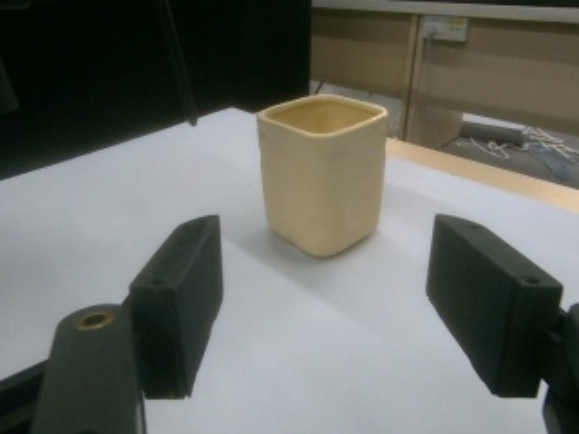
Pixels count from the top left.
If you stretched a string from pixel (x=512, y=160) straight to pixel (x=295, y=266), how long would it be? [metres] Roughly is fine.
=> About 2.02 metres.
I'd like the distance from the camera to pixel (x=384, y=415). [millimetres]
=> About 212 millimetres.
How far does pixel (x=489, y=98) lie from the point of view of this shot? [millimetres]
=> About 1529 millimetres.
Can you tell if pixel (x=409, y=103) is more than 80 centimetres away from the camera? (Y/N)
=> Y.
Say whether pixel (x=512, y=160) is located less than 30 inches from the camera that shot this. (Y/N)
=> N.
